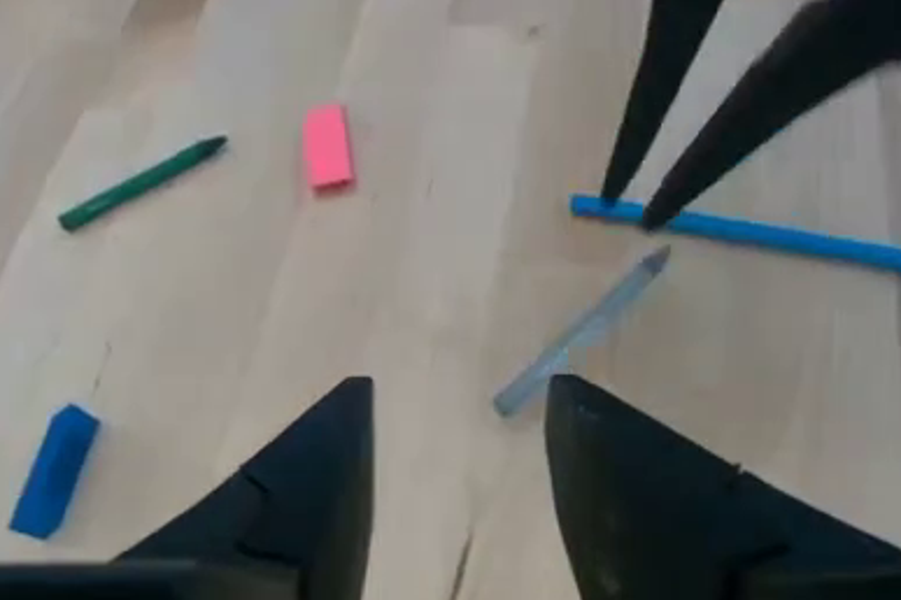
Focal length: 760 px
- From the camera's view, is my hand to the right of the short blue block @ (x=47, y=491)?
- yes
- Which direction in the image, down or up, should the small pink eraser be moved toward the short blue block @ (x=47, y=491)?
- down
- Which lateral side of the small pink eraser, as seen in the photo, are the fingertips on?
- right
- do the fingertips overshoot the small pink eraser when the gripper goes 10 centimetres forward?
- no
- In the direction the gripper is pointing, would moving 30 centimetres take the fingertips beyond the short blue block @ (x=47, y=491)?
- yes
